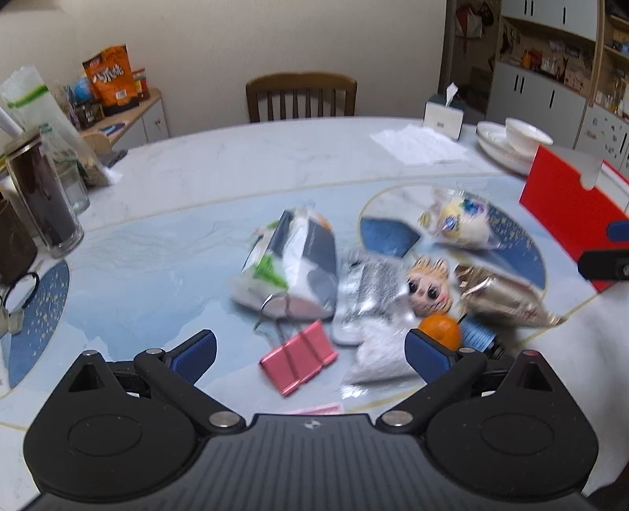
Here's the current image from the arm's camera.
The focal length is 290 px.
Along the optical axis, what's the offset from the pink binder clip @ (299,362) to the doll-face packet @ (429,289)? [cm] No need to be exact. Number only.
3

Of point (476,425) and the white-grey packet @ (295,263), which is a longer way from the camera?
white-grey packet @ (295,263)

Tell me the distance from the viewpoint to point (241,405). [cm] No need to be exact. Number only.
19

Using depth, how far is the pink binder clip @ (299,362) from the doll-face packet @ (429,289)? [cm] No need to be exact. Number only.
12

